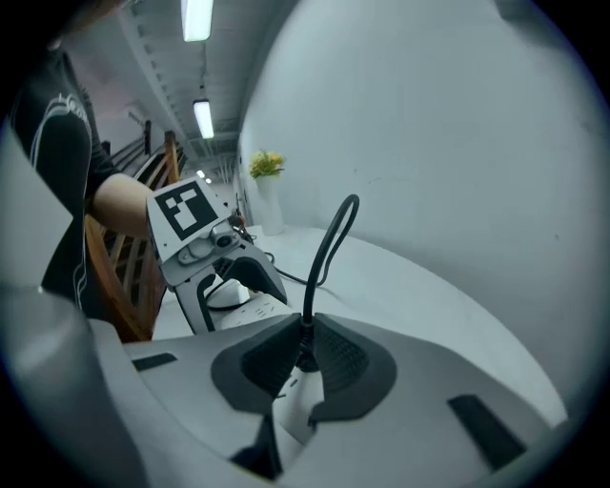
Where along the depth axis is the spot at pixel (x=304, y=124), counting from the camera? The spot at pixel (x=304, y=124) sits about 562mm away.
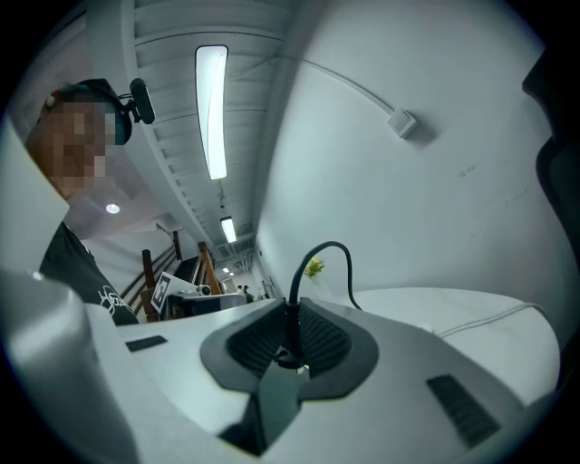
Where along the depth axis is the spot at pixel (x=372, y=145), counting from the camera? The spot at pixel (x=372, y=145) sits about 490mm away.
